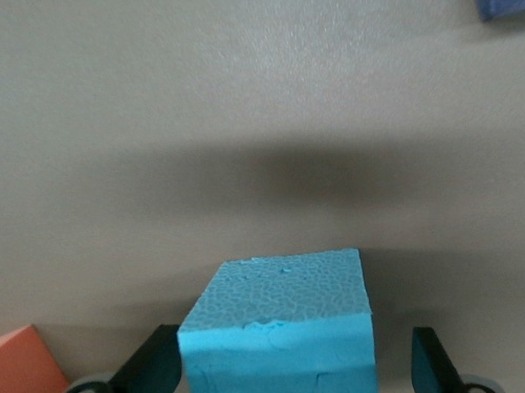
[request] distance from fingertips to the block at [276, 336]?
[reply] approx 2 in
